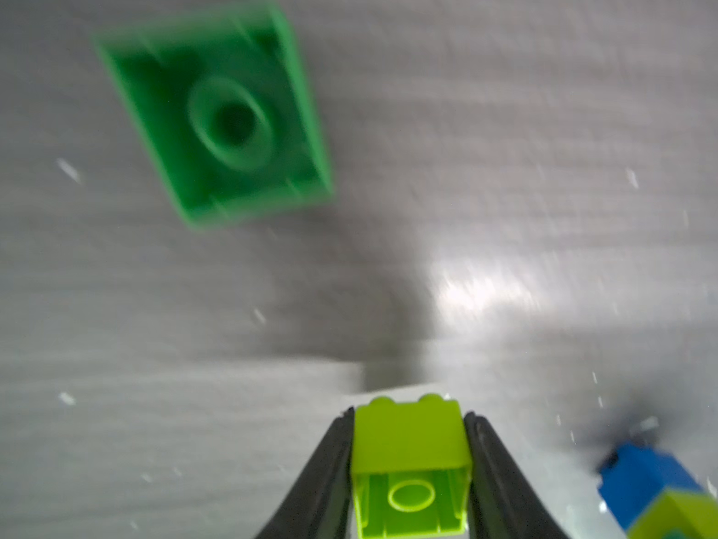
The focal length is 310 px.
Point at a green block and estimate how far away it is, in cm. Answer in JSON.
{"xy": [208, 75], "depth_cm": 6.3}
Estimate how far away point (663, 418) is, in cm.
15.6
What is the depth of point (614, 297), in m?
0.121
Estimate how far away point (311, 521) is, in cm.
6.2
